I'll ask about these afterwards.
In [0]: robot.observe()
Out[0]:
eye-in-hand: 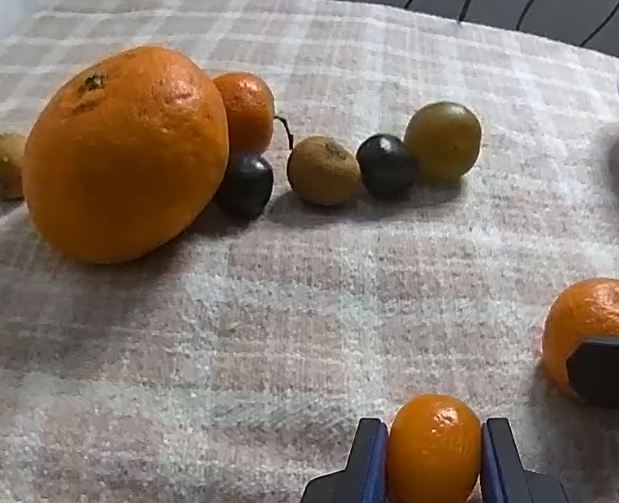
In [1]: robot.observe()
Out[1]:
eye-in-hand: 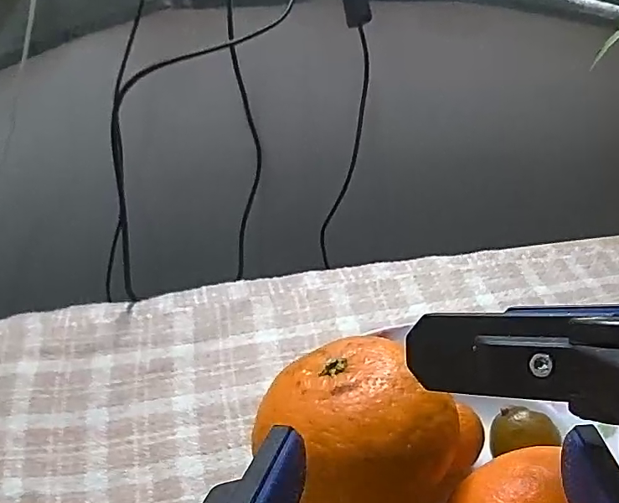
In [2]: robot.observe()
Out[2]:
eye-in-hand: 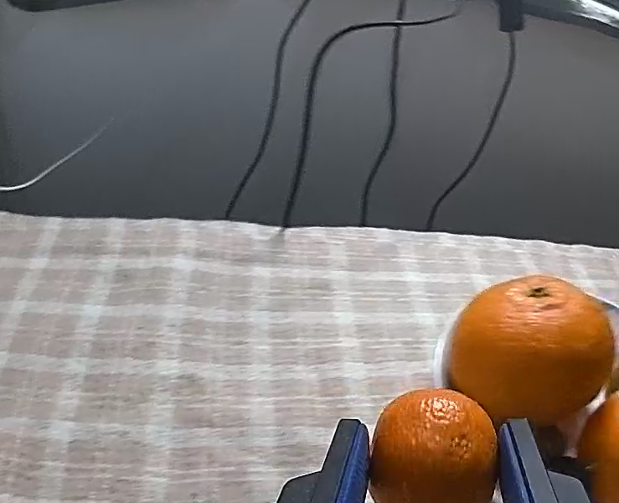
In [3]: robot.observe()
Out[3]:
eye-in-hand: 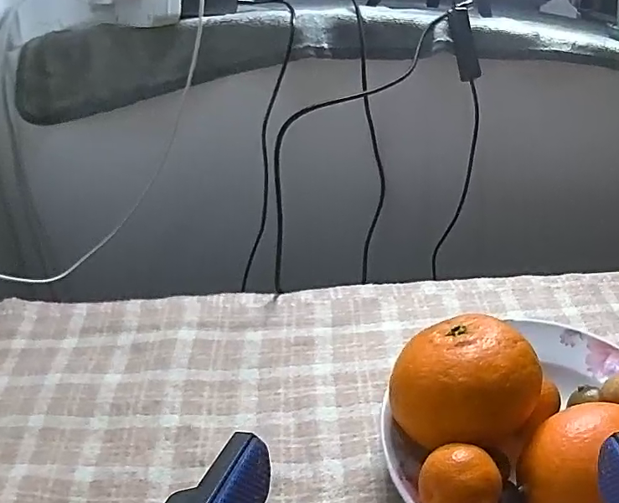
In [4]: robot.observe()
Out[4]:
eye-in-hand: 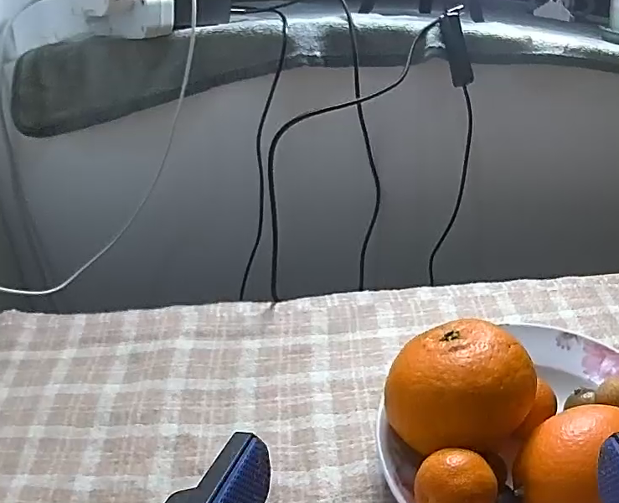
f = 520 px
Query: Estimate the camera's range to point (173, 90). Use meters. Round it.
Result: 0.46 meters
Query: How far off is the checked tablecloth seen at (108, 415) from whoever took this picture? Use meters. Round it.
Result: 0.31 meters
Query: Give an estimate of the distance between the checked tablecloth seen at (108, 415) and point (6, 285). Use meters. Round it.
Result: 0.32 meters
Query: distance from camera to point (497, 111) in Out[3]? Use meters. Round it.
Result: 0.48 meters
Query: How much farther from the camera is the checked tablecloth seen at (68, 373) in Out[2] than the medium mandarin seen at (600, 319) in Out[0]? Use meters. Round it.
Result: 0.12 meters
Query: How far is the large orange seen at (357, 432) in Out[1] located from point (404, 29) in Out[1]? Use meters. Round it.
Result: 0.35 meters
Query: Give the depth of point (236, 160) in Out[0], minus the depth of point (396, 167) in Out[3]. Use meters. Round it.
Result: -0.33 meters
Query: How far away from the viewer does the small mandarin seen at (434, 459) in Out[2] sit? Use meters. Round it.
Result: 0.10 meters
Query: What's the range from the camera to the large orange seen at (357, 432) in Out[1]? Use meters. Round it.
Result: 0.15 meters
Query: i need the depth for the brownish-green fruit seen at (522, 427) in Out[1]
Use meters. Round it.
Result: 0.20 meters
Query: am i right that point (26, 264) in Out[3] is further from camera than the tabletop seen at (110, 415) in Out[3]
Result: Yes
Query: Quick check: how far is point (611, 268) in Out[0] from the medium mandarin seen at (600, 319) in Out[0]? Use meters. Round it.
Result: 0.07 meters
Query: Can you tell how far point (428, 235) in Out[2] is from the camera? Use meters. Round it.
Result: 0.38 meters
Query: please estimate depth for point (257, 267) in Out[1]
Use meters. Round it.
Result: 0.50 meters
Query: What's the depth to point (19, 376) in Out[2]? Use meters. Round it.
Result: 0.23 meters
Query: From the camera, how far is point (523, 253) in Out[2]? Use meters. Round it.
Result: 0.38 meters
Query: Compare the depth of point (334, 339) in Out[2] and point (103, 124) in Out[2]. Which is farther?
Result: Point (103, 124) in Out[2]
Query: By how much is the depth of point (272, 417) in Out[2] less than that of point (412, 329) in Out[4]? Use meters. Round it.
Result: 0.13 meters
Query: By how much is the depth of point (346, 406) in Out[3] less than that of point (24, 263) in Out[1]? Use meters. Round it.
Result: 0.14 meters
